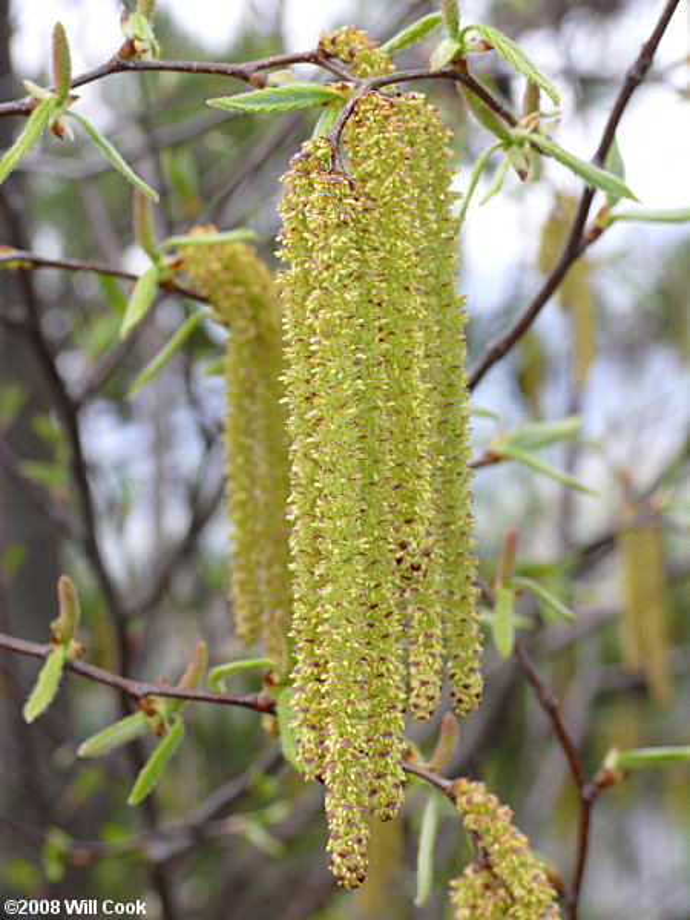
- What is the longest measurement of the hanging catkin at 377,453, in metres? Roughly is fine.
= 0.08
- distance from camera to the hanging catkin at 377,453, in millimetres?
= 149
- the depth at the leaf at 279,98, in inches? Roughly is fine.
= 6
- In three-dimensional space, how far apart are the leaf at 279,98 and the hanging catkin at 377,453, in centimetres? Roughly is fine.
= 4
